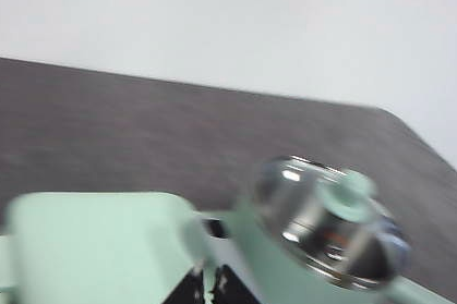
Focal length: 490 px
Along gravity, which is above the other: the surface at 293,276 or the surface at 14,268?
The surface at 293,276
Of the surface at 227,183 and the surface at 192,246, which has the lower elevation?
The surface at 227,183
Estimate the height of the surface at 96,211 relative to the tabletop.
0.090 metres
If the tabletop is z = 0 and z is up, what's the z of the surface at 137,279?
0.090 metres
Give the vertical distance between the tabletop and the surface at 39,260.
0.089 metres
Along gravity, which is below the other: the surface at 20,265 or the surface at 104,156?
The surface at 104,156
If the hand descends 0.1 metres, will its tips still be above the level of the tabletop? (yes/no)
Yes
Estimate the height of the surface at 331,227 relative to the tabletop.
0.156 metres
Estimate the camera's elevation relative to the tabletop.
0.378 metres
